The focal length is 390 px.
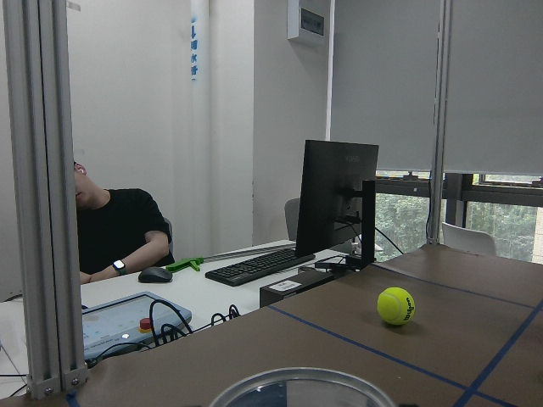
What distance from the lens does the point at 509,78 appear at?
2215mm

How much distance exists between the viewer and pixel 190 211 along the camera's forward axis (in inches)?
108.17

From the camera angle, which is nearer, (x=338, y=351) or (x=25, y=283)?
(x=25, y=283)

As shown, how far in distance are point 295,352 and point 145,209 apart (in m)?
1.232

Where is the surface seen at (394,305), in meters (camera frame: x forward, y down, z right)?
(0.711, 0.182, 0.223)

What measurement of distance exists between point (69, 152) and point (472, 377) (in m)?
0.630

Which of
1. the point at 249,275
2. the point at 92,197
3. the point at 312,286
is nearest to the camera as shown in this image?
the point at 312,286

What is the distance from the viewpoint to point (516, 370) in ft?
1.916

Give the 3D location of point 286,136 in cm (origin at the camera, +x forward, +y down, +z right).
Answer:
(265.3, -46.6, 10.0)

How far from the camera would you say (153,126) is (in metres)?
2.601

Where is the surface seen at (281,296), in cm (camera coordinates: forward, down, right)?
(98.0, 22.7, 2.4)

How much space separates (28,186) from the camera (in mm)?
467

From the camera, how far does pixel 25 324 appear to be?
19.26 inches

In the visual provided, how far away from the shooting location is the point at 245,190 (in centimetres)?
250.6

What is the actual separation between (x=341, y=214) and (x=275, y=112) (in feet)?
4.898

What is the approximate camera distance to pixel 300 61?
8.845 ft

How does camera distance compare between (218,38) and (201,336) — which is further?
(218,38)

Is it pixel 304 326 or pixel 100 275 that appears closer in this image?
pixel 304 326

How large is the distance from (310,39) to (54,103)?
2.505 m

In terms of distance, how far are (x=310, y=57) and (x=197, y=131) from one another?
945mm

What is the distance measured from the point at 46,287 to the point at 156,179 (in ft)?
7.327

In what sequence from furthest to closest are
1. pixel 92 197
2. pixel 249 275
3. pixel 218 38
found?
1. pixel 218 38
2. pixel 92 197
3. pixel 249 275

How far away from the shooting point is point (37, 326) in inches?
19.13
